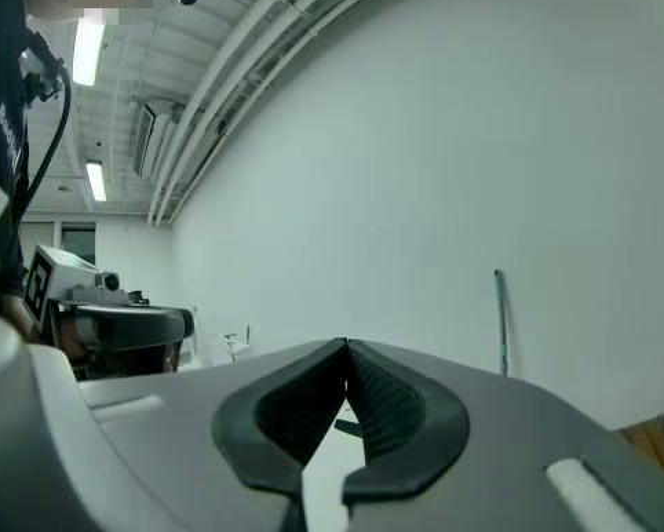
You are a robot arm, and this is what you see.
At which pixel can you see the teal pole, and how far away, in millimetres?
(502,320), 563 mm
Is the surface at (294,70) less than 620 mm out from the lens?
no
